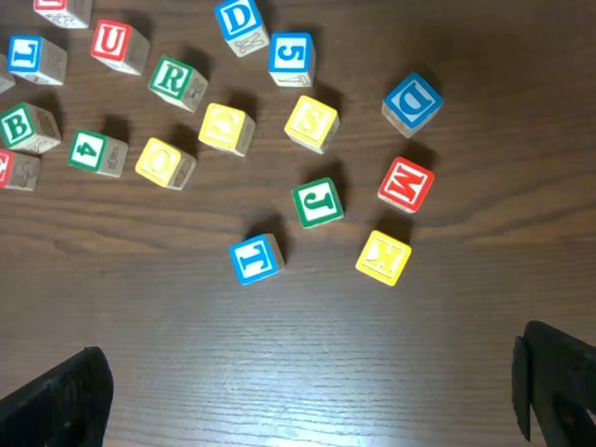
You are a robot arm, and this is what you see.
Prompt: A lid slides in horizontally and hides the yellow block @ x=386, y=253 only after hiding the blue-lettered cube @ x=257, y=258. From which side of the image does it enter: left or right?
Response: Left.

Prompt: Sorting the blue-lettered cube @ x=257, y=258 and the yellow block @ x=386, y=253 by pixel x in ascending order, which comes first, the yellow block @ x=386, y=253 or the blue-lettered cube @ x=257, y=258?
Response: The blue-lettered cube.

